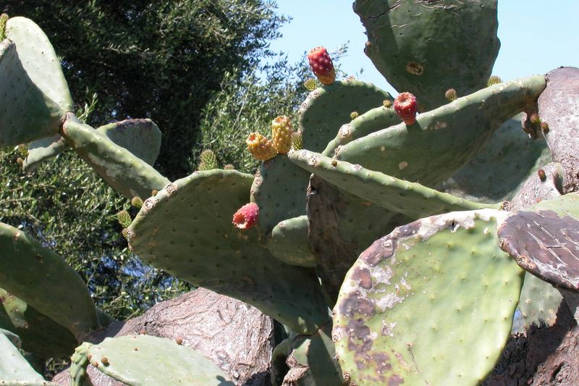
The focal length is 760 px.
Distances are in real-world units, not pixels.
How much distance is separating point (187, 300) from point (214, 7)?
13.2 ft

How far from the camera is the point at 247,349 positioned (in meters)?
2.55

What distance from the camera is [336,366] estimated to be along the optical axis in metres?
2.10

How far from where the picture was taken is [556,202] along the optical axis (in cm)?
163

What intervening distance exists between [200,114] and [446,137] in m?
4.42

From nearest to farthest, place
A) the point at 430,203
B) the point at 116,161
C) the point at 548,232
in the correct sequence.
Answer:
the point at 548,232 < the point at 430,203 < the point at 116,161

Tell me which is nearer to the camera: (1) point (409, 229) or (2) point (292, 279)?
(1) point (409, 229)

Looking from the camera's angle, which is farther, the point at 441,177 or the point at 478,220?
the point at 441,177

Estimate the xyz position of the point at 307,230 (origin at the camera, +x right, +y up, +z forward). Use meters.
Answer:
(0.05, -0.10, 2.00)

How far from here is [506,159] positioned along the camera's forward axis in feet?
7.64

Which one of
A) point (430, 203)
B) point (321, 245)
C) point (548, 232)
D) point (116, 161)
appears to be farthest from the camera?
point (116, 161)

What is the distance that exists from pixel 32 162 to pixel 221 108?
307cm

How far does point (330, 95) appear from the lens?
2102mm

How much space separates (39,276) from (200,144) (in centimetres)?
334

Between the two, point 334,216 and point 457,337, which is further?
point 334,216

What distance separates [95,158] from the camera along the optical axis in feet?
8.01

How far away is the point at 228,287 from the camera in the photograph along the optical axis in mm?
2199

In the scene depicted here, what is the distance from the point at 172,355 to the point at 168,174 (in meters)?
3.98

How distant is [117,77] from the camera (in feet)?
20.7

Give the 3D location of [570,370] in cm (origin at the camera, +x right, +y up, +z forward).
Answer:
(66, -42, 178)

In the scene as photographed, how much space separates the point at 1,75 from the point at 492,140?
149cm

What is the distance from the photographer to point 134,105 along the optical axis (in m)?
6.49

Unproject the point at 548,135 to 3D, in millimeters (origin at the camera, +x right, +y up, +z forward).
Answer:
(662, 146, 1932)
